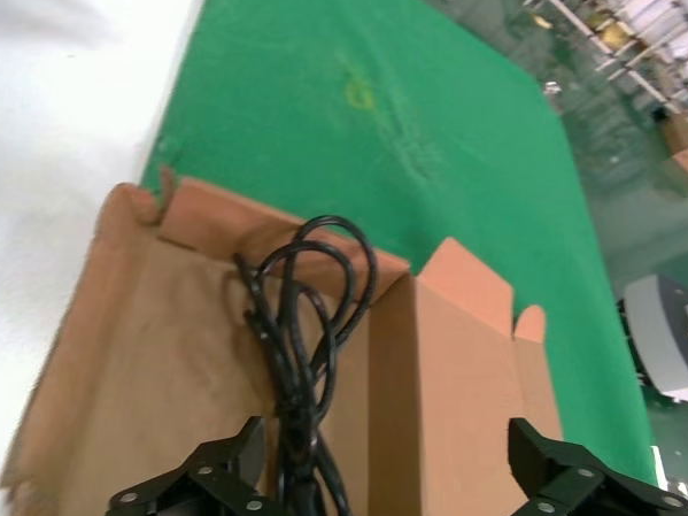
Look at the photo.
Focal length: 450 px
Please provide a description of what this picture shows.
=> The picture shows a bundled black cable in an open cardboard box on a green surface, with two black gripper fingers at the lower edge.
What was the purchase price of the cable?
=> The photo cannot show this.
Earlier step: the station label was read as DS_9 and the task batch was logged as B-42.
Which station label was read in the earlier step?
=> The station label was read as DS_9.
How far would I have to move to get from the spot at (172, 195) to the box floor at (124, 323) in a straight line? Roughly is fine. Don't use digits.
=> eight centimetres
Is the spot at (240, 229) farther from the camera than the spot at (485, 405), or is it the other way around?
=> the spot at (485, 405)
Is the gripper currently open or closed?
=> The gripper is open.
